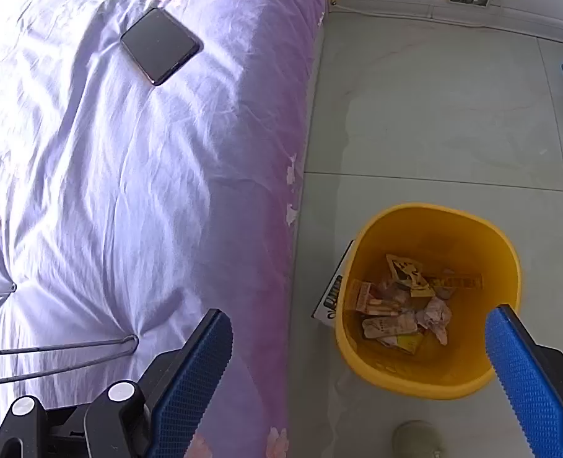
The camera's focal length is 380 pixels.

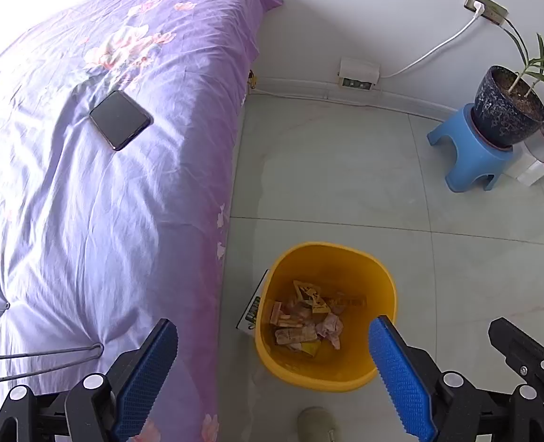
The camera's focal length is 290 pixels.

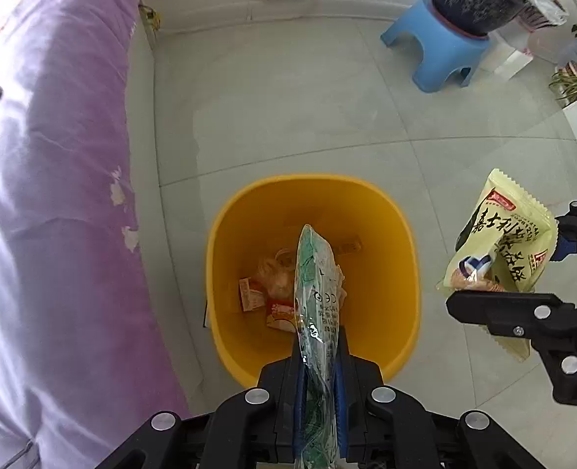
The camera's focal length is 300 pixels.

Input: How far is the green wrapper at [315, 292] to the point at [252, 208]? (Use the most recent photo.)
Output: ~24.3 cm
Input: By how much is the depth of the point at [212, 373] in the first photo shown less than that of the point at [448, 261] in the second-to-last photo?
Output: 71.1 cm
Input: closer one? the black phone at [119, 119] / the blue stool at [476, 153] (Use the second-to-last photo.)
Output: the black phone
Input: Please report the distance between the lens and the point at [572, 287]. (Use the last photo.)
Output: ~74.4 cm
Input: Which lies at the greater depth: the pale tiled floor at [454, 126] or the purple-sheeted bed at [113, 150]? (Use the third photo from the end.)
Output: the pale tiled floor
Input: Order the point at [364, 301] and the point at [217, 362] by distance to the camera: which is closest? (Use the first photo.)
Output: the point at [217, 362]
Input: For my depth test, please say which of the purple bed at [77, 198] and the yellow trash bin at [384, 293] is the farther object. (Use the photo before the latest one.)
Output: the yellow trash bin
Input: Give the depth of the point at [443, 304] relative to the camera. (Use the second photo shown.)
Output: ~76.4 cm
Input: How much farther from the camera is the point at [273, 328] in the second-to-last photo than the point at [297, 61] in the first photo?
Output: 12.0 cm
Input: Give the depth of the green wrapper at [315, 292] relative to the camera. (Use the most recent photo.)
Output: ~9.9 cm
